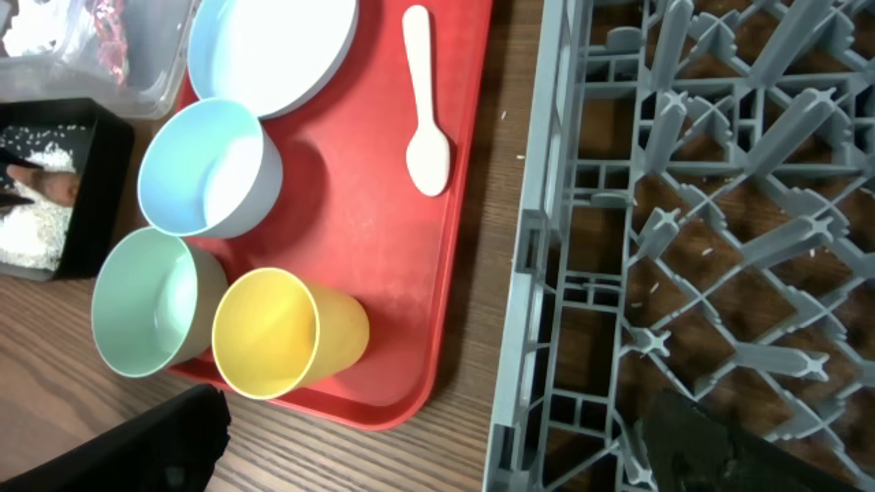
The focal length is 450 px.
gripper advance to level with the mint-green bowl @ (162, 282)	27 centimeters
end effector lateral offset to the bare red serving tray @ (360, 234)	6 centimeters to the left
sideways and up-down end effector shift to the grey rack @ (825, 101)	15 centimeters to the right / 5 centimeters up
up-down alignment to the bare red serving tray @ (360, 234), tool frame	6 centimeters down
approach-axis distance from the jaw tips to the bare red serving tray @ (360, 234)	24 centimeters
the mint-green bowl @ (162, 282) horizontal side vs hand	left
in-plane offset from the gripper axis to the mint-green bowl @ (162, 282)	25 centimeters to the left / 12 centimeters down
